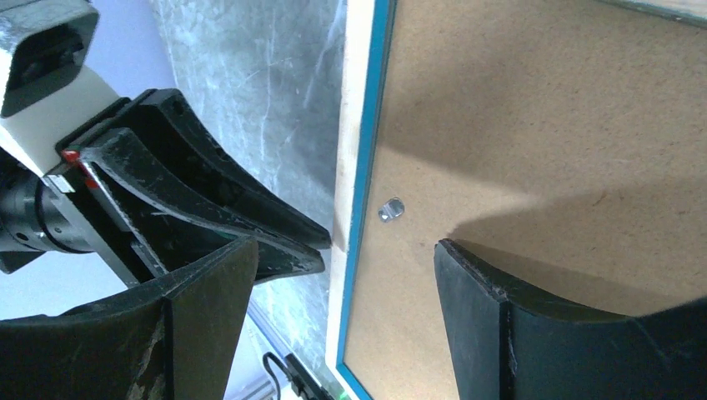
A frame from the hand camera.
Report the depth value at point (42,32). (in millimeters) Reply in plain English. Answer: From the lens, point (42,32) is about 122 mm away.
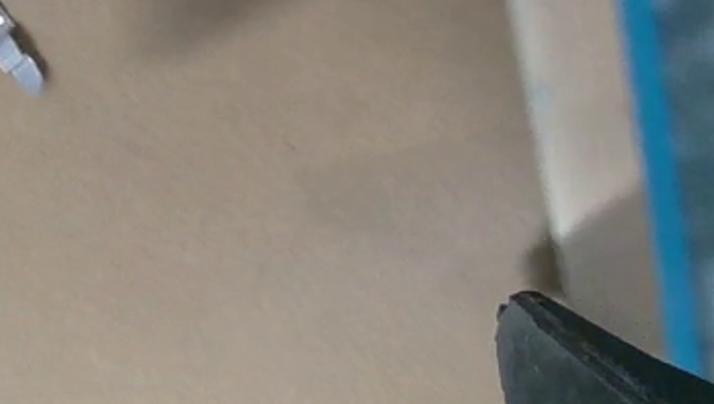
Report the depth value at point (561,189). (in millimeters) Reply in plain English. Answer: From the lens, point (561,189) is about 148 mm away.
